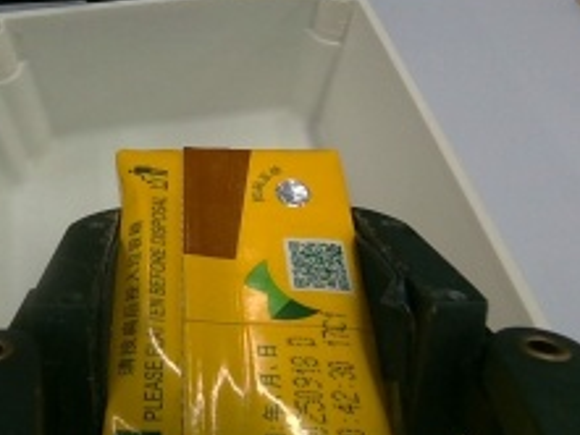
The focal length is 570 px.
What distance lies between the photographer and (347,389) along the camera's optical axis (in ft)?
0.278

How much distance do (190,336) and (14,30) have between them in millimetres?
232

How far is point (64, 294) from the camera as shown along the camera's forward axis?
7.1cm

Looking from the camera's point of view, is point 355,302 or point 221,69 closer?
point 355,302

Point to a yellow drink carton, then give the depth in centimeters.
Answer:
(250, 357), 8.5 centimeters

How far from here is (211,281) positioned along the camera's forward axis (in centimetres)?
9.1

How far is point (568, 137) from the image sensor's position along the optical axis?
36.3cm

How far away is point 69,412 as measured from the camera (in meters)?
0.071

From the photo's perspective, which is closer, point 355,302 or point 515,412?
point 515,412

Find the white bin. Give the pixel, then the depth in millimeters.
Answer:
(171,53), 289 millimeters

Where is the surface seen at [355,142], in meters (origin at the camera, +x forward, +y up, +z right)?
(0.296, 0.037, 0.031)

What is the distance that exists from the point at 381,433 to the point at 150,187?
56 mm

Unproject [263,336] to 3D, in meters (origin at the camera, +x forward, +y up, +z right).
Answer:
(0.087, -0.018, -0.004)

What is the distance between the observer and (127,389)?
0.079 meters

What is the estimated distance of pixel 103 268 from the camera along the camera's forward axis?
0.260ft

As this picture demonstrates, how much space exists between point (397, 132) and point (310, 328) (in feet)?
0.605

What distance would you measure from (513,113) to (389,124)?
0.139 m

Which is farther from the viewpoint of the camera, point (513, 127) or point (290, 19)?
point (513, 127)

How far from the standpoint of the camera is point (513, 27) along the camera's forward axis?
423 mm
